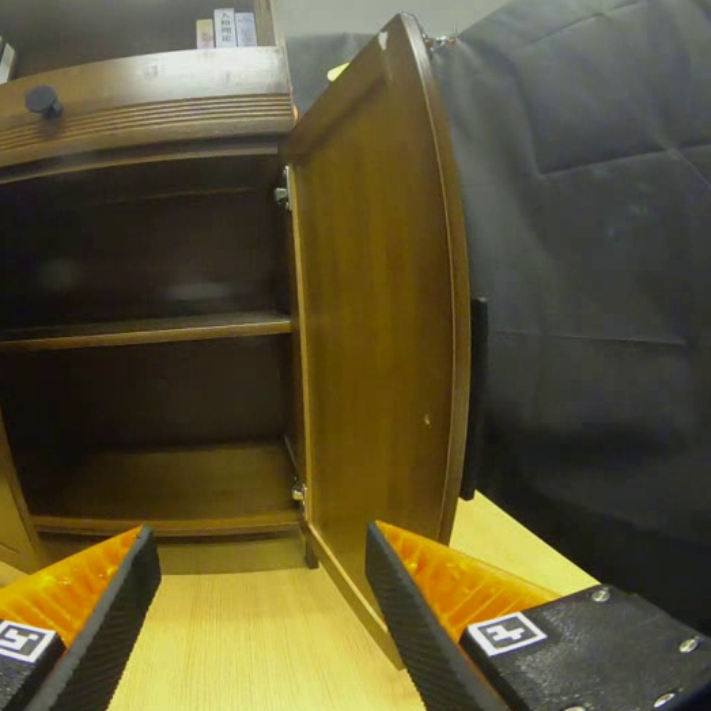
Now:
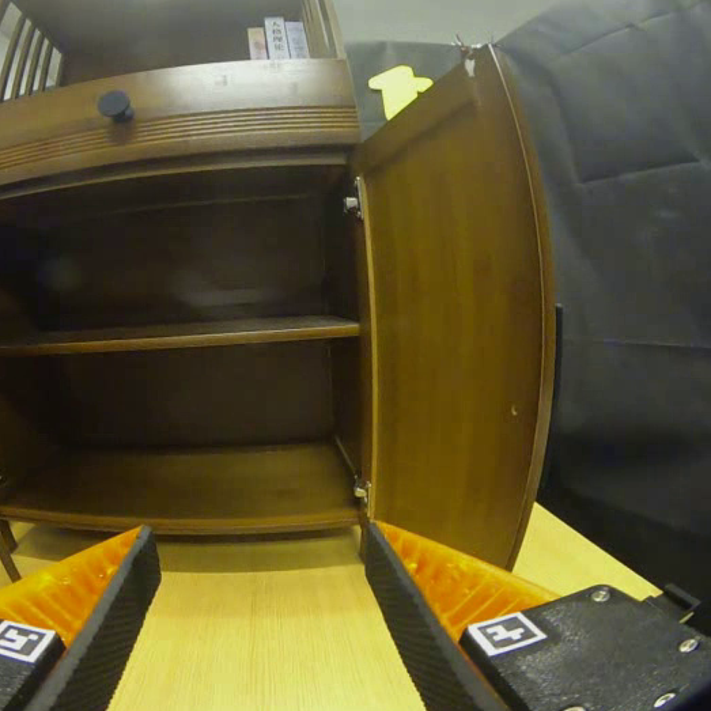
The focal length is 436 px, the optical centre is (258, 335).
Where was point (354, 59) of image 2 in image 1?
[302, 48]
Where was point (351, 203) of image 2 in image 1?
[281, 193]
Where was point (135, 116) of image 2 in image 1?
[64, 110]
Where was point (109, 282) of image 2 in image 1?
[55, 279]
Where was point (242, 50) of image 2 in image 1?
[189, 42]
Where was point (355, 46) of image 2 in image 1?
[315, 38]
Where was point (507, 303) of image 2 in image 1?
[419, 295]
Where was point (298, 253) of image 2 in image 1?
[243, 248]
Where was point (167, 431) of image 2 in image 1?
[116, 430]
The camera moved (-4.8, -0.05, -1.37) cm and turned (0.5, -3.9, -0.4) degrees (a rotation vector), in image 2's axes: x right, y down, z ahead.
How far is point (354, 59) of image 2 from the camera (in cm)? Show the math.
Match in image 1: (302, 48)
Lens distortion: too large to triangulate
Depth by eye ≈ 116.7 cm
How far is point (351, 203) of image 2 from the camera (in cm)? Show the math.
Match in image 1: (281, 193)
Lens distortion: too large to triangulate
Depth by eye ≈ 48.1 cm
